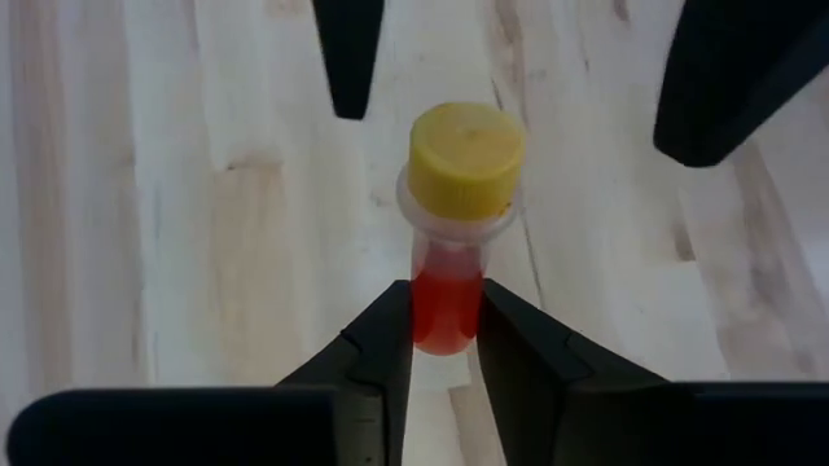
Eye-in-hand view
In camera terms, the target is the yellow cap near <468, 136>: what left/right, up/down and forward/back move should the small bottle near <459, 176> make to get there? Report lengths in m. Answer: right: 0.002, up: 0.006, forward: 0.003
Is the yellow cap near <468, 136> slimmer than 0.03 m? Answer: Yes.
